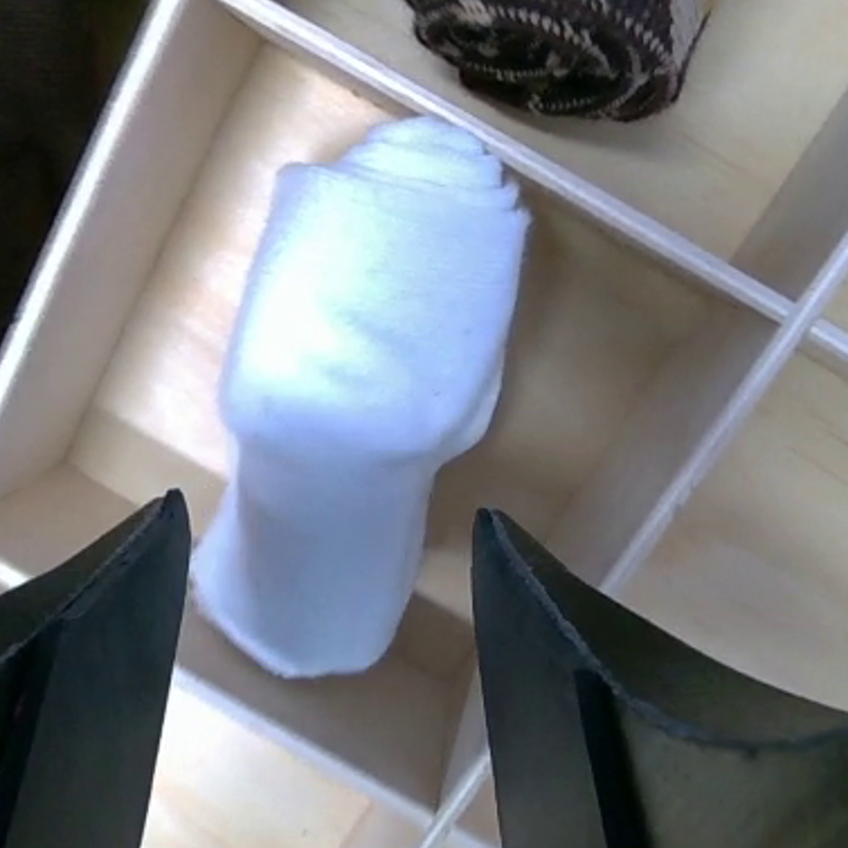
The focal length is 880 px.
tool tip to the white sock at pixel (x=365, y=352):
30 mm
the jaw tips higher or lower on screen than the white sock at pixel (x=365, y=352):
lower
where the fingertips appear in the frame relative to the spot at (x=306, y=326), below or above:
below
